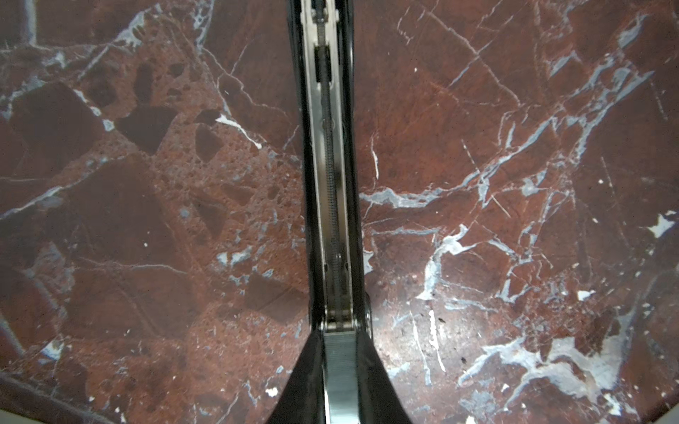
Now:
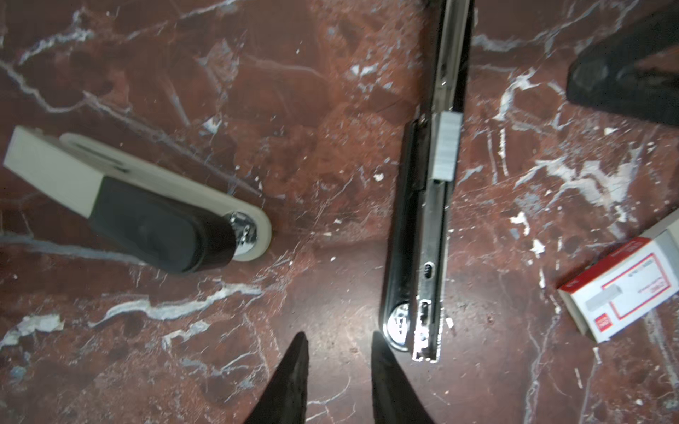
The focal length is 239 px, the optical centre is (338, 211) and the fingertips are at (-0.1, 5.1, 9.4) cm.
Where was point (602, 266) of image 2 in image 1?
out of view
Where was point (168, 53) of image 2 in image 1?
out of view
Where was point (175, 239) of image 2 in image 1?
out of view
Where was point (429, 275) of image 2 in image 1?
out of view
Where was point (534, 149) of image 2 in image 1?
[479, 332]
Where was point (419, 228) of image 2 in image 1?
out of view
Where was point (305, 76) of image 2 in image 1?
[160, 274]
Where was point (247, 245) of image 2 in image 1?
out of view
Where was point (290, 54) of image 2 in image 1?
[137, 249]
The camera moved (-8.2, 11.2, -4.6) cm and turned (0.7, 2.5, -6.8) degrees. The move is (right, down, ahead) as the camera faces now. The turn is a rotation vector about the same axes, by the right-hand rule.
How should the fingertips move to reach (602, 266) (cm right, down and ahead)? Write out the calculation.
Match in image 1: out of view, so can't triangulate
Depth ≈ 17.1 cm
Right of the camera ≈ 19.0 cm
Down from the camera ≈ 3.7 cm
From the fingertips = (right, down, depth) - fingertips = (19.0, 3.7, 17.1) - (-0.1, 5.1, 9.4) = (19.1, -1.4, 7.7) cm
Between the fingers? no
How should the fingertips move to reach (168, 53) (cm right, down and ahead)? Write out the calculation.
Match in image 1: out of view, so can't triangulate
Depth ≈ 16.8 cm
Right of the camera ≈ -12.0 cm
Down from the camera ≈ -10.4 cm
From the fingertips = (right, down, depth) - fingertips = (-12.0, -10.4, 16.8) - (-0.1, 5.1, 9.4) = (-11.9, -15.5, 7.4) cm
Between the fingers? no
